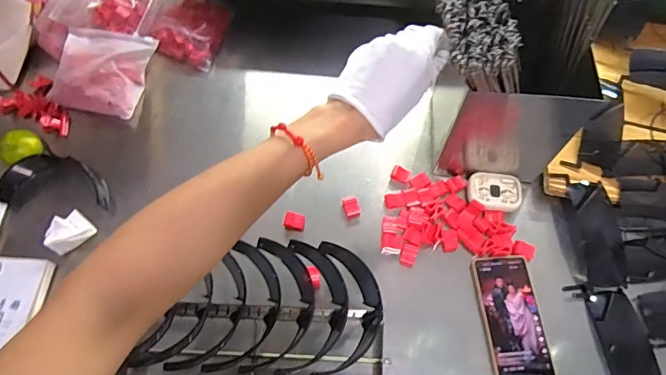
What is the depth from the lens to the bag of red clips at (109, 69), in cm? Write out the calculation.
Opposite edges: (58, 63), (145, 86)
Actual size across the line of sight ~ 14.1 cm
Apparent size = sqrt((145 - 58)**2 + (86 - 63)**2) = 90 px
Focal length ~ 450 px
Distance from the camera = focal length * actual size / apparent size = 450 * 14.1 / 90 = 70.5 cm
